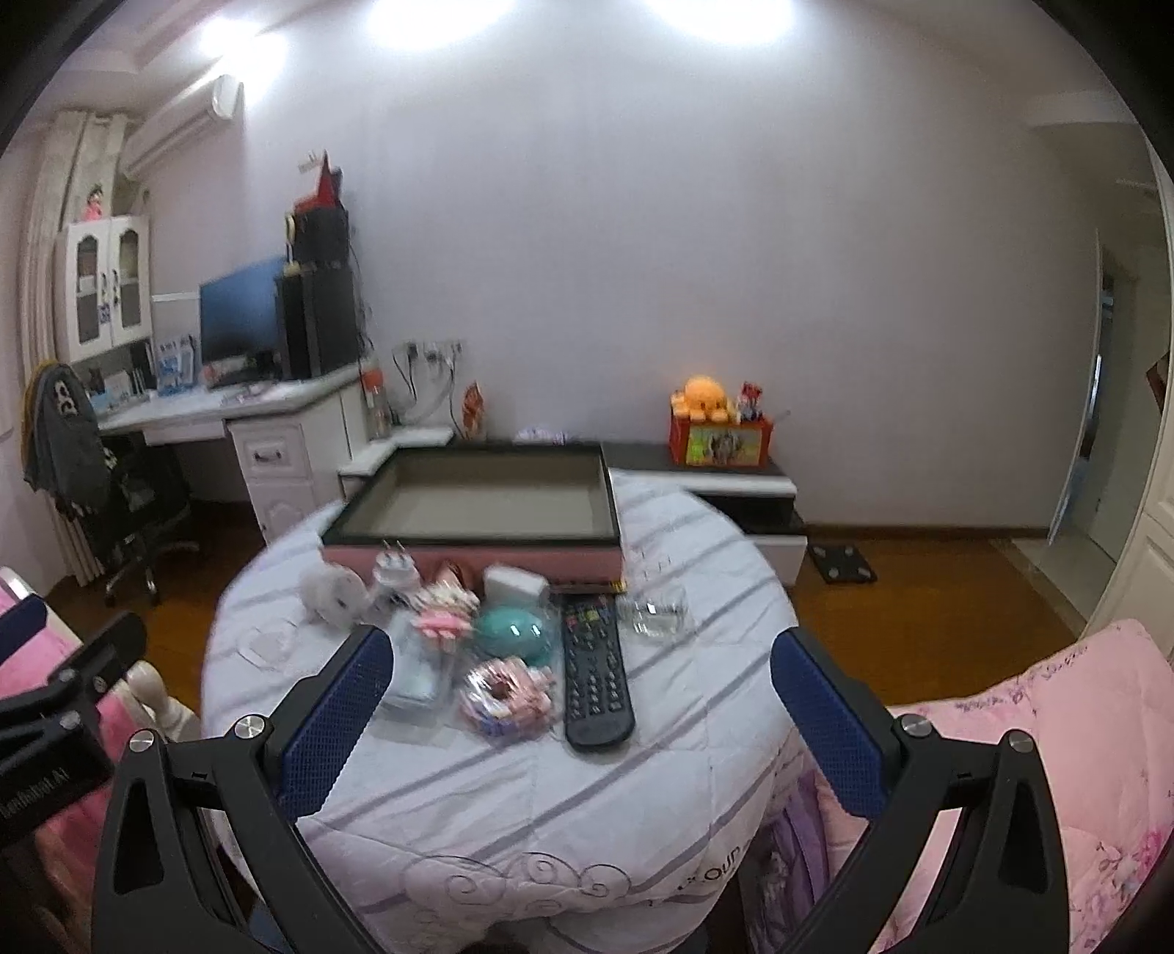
Could a parallel gripper set to 0.058 m close around the black remote?
=> yes
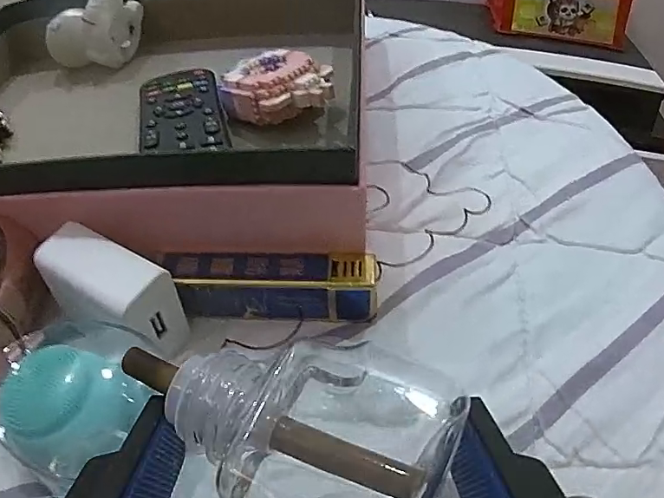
Could a parallel gripper set to 0.06 m close around the white cube charger at (97,280)?
=> yes
